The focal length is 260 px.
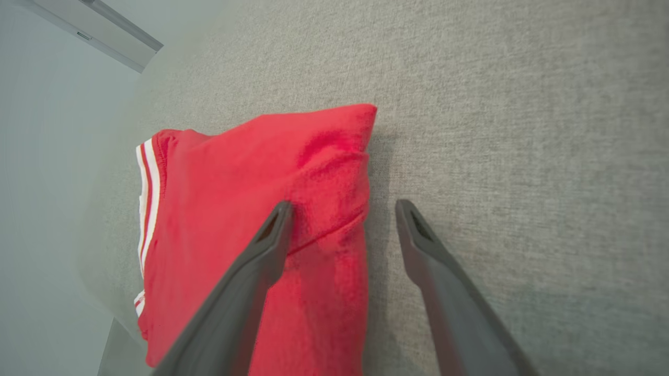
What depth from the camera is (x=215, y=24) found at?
0.33 m

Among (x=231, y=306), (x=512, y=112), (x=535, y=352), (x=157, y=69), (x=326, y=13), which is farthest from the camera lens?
(x=157, y=69)

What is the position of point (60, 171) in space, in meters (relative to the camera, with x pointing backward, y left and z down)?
(-0.679, 0.758, -0.044)

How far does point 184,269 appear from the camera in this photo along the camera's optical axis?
6.25 inches

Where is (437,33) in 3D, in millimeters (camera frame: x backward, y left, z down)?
(-134, -55, -81)

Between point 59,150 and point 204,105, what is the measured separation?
2.496 ft

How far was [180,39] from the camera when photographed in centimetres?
39.6

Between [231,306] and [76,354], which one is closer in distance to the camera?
[231,306]

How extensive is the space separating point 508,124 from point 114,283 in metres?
0.41

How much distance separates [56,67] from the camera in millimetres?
690

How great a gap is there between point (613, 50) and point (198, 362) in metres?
0.17

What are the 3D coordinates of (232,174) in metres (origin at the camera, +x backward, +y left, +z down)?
(-0.138, 0.054, -0.007)

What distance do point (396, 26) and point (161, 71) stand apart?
0.41m

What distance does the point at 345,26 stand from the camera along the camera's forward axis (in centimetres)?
17.5

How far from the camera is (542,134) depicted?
0.320 ft

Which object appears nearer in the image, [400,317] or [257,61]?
[400,317]

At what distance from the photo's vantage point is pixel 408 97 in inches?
5.21

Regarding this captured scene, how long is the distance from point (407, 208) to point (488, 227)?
0.03 metres

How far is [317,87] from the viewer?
0.563 ft

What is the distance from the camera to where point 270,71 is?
20.9 centimetres

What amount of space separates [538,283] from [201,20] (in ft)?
1.57

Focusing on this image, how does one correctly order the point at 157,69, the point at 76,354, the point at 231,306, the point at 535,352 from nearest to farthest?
the point at 231,306 → the point at 535,352 → the point at 157,69 → the point at 76,354

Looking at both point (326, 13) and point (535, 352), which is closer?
point (535, 352)
